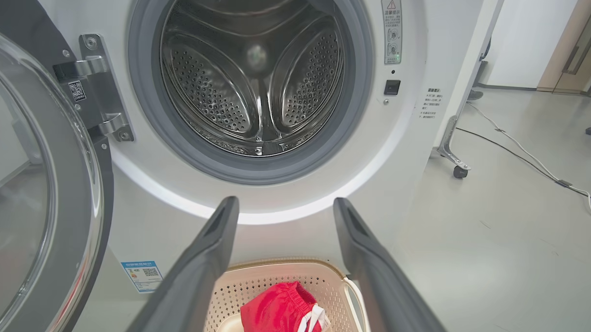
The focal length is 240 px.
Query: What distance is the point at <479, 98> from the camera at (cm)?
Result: Looks like 237.3 cm.
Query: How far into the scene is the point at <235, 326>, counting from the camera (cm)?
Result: 45.3 cm or so.
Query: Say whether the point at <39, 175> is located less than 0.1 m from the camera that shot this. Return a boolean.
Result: false
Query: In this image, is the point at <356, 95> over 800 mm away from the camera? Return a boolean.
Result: false
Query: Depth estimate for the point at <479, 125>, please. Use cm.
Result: Maybe 167.8 cm.
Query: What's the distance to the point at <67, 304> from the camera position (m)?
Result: Roughly 0.171 m.
